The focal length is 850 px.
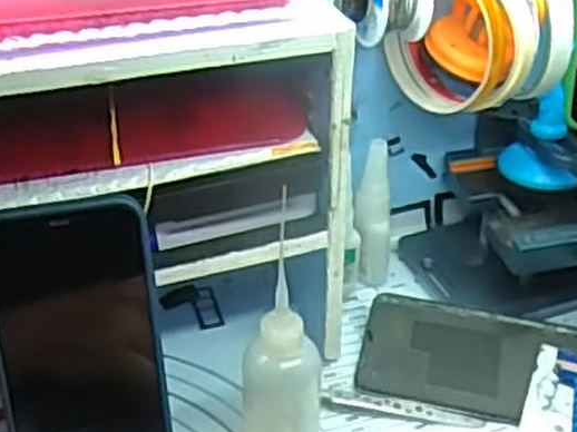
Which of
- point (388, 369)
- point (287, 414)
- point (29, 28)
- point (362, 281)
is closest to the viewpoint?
point (29, 28)

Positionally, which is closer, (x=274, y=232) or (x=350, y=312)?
(x=274, y=232)

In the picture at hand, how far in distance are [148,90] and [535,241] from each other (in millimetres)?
229

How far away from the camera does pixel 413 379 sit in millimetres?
478

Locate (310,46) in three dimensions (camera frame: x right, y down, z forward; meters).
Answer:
(0.010, -0.076, 0.379)

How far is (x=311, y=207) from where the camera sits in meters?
0.449

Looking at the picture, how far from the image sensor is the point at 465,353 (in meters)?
0.488

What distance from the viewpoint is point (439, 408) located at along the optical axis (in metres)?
0.463

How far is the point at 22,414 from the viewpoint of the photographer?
543 mm

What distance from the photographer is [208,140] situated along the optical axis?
43.3 centimetres

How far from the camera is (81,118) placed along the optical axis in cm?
41.7

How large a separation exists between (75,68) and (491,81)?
8.69 inches

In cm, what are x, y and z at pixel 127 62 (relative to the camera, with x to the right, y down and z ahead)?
(-6.8, -6.5, 35.6)

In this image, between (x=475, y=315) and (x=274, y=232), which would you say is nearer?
(x=274, y=232)

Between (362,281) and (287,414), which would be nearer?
(287,414)

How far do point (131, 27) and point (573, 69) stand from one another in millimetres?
284

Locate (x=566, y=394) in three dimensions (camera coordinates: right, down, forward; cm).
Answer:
(14.9, 9.6, 45.9)

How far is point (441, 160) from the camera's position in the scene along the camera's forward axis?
564 millimetres

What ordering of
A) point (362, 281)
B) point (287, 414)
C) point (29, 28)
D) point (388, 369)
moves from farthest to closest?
point (362, 281) > point (388, 369) > point (287, 414) > point (29, 28)

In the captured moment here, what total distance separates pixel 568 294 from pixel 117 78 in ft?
1.025

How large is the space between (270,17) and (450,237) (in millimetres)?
259

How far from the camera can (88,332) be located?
54.6 centimetres

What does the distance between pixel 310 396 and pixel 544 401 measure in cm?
13.3
